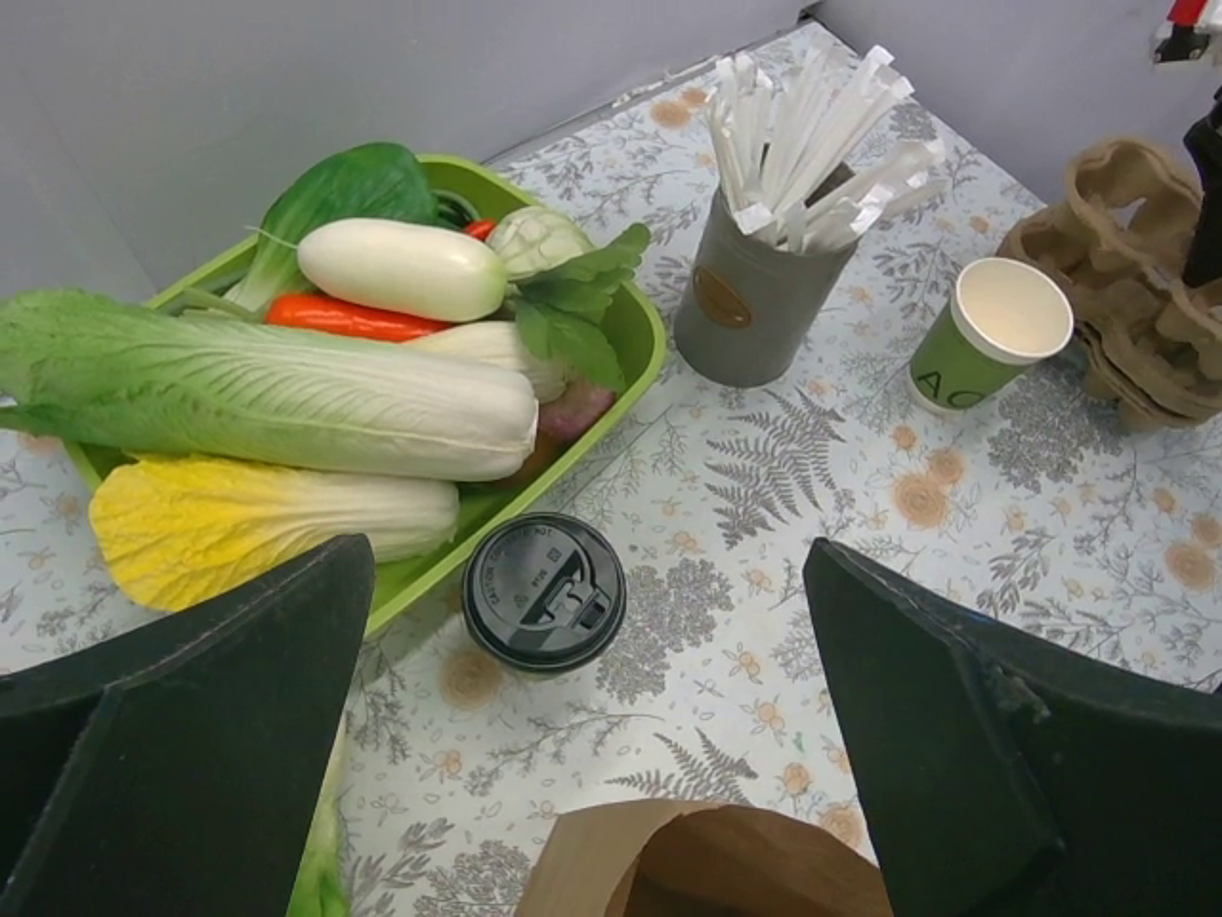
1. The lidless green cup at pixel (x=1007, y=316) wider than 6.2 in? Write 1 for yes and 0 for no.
0
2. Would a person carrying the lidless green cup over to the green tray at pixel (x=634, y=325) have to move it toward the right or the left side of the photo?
left
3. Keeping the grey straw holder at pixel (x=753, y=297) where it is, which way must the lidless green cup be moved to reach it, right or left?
left
